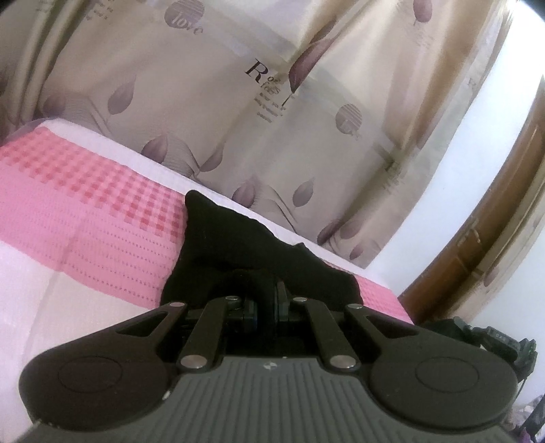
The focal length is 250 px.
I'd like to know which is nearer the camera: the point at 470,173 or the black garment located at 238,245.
black garment located at 238,245
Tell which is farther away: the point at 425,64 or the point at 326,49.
point at 425,64
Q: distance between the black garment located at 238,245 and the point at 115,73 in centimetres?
44.7
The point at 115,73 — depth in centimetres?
38.4
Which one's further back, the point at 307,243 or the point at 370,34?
point at 307,243
